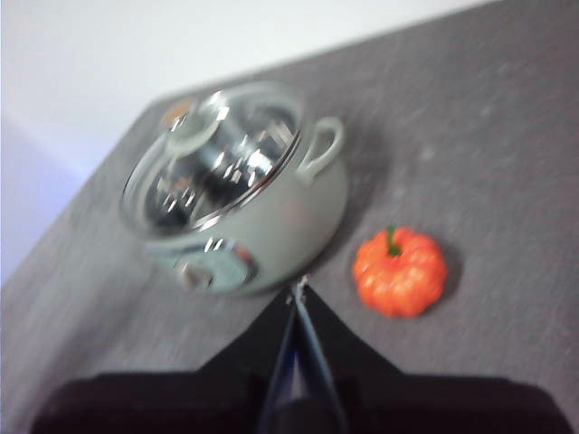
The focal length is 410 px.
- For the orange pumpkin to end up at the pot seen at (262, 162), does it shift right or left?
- left
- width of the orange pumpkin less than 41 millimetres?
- no
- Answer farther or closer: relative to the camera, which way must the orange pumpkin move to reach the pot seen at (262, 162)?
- farther
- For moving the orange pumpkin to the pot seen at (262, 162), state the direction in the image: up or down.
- up
